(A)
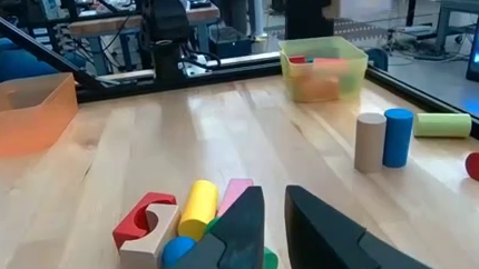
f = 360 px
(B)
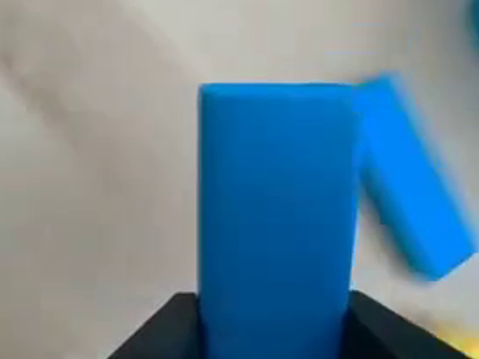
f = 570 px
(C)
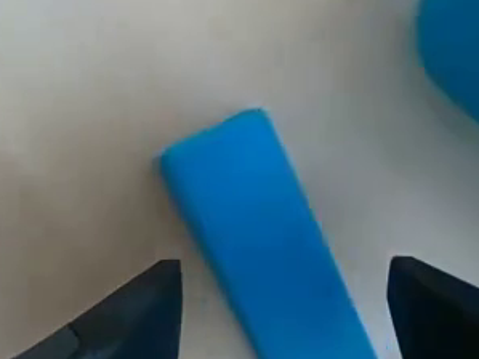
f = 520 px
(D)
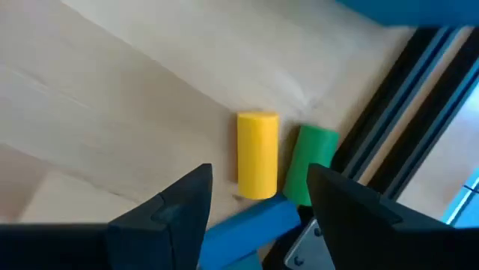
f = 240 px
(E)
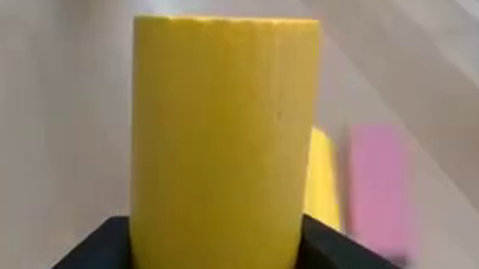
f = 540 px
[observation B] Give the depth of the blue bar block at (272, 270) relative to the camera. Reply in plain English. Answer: It's roughly 8.7 cm from the lens.
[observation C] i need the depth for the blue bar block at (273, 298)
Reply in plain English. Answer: Depth: 12.0 cm.
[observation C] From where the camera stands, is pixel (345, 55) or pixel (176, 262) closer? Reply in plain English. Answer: Pixel (176, 262) sits closer.
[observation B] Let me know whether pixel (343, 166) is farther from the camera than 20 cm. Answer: no
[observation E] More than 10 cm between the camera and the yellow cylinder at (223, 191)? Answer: no
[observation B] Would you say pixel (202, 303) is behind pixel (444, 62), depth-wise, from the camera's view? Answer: no
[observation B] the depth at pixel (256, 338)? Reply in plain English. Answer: Pixel (256, 338) sits about 8.9 cm away.
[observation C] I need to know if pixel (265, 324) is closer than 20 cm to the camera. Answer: yes
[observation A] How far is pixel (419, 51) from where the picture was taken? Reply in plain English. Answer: I'd say 371.4 cm.
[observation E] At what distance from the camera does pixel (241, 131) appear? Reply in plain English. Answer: Somewhere near 8.2 cm.
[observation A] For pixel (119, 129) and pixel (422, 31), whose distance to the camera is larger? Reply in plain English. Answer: Pixel (422, 31) is further.
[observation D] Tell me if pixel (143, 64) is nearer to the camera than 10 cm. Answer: no
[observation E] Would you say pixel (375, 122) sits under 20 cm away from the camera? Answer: no
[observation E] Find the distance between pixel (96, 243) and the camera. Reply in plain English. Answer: Estimated at 8.8 cm.
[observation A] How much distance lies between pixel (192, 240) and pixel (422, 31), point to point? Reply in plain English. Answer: Around 416.0 cm.
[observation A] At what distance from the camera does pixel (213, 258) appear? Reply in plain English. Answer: It's about 6.4 cm away.
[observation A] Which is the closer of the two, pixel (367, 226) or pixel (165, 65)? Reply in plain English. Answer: Pixel (367, 226) is nearer the lens.
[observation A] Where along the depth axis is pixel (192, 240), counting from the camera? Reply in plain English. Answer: Around 29.2 cm.
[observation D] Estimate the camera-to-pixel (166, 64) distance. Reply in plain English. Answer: I'd say 17.1 cm.
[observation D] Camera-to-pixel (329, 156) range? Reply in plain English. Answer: Roughly 18.7 cm.
